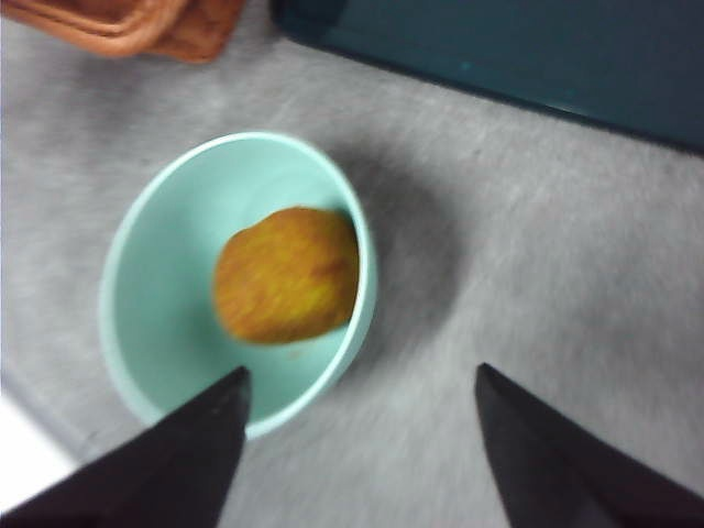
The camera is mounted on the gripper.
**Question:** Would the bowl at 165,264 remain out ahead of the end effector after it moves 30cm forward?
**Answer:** No

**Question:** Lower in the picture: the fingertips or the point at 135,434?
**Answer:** In the picture, the point at 135,434 appears lower than the fingertips.

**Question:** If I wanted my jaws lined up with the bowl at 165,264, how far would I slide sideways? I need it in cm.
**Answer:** I'd say 9.1cm left.

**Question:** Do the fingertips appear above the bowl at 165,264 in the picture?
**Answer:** No.

